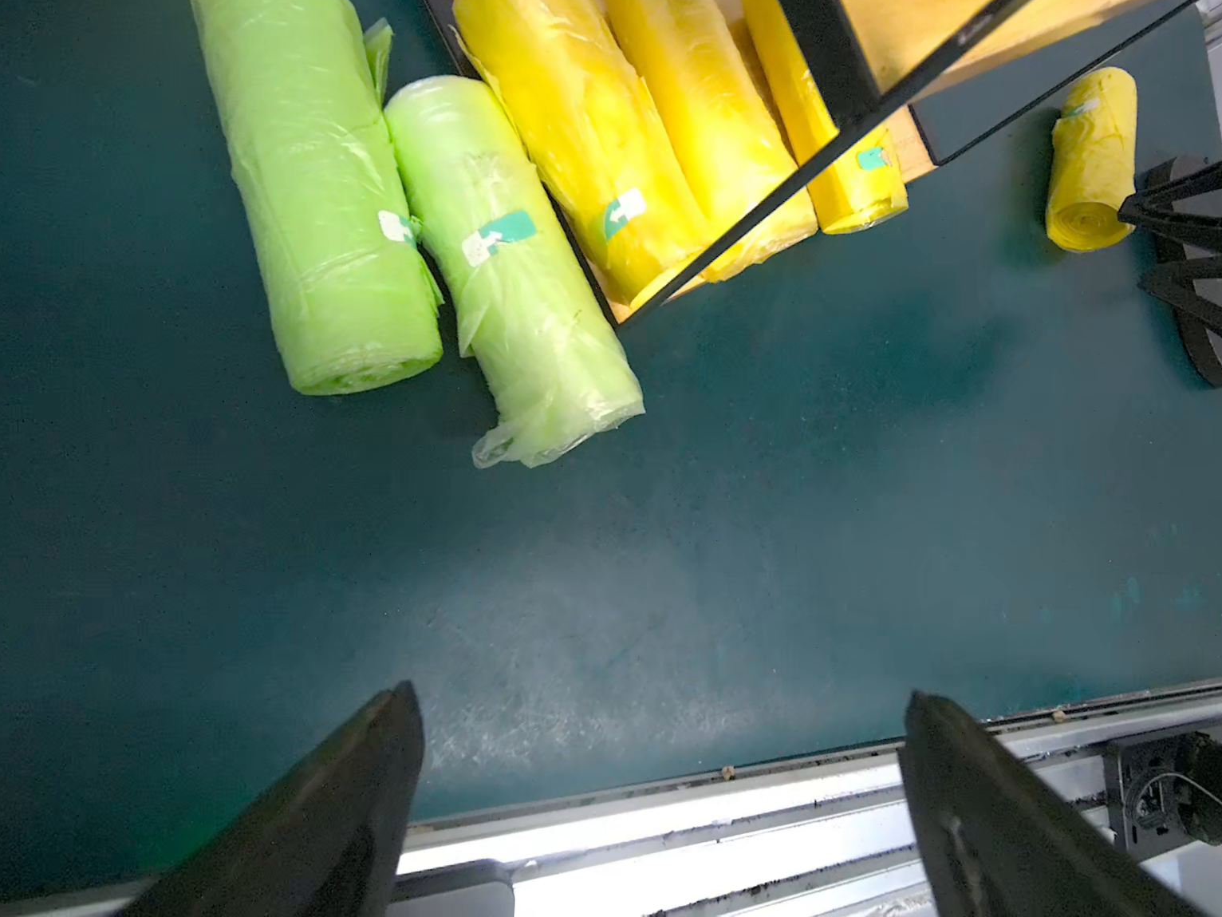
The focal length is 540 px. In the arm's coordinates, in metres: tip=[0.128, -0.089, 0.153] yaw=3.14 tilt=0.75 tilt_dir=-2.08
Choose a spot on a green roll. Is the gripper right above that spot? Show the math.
Green roll: at (292, 67)
Going straight down, the gripper lands at: (519, 605)
Error right in the image ≈ -0.089 m
Error up in the image ≈ 0.172 m
Image right, in the arm's axes = (cos(yaw), sin(yaw)) = (cos(3.14), sin(3.14)) = (-1.000, 0.002)
Image up, in the arm's axes = (-sin(yaw), cos(yaw)) = (-0.002, -1.000)
Move = error right × image right + error up × image up = -0.089 × (-1.000, 0.002) + 0.172 × (-0.002, -1.000) = (0.089, -0.172) m
New position = tip + move = (0.128, -0.089) + (0.089, -0.172) = (0.217, -0.261) m
Length of the move = √(0.089² + (-0.172)²) = 0.194 m
Lined up (within 0.02 m)? 0.194 ≥ 0.02, so no
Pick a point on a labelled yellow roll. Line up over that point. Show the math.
Labelled yellow roll: at (563, 81)
Going straight down, the gripper lands at: (519, 605)
Error right in the image ≈ -0.001 m
Error up in the image ≈ 0.189 m
Image right, in the arm's axes = (cos(yaw), sin(yaw)) = (cos(3.14), sin(3.14)) = (-1.000, 0.002)
Image up, in the arm's axes = (-sin(yaw), cos(yaw)) = (-0.002, -1.000)
Move = error right × image right + error up × image up = -0.001 × (-1.000, 0.002) + 0.189 × (-0.002, -1.000) = (0.001, -0.189) m
New position = tip + move = (0.128, -0.089) + (0.001, -0.189) = (0.129, -0.278) m
Length of the move = √(0.001² + (-0.189)²) = 0.189 m
Lined up before the move (within 0.02 m)? 0.189 ≥ 0.02, so no
